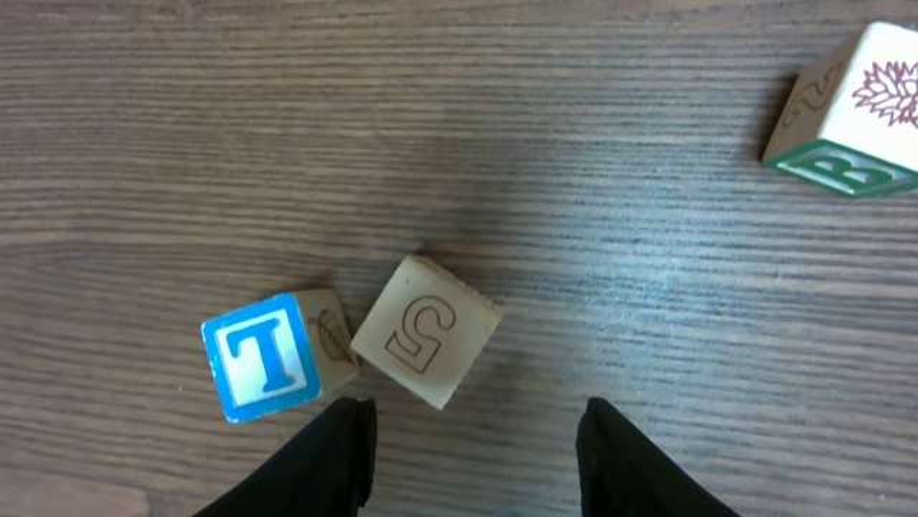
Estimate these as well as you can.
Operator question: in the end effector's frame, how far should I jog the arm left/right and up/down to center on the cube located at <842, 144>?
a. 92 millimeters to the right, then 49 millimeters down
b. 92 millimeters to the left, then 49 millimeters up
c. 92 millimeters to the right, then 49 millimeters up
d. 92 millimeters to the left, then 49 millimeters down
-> c.
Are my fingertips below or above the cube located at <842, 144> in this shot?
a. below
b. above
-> a.
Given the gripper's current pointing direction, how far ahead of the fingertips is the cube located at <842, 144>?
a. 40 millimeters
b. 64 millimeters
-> a.
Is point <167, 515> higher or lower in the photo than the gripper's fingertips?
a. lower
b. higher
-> a.
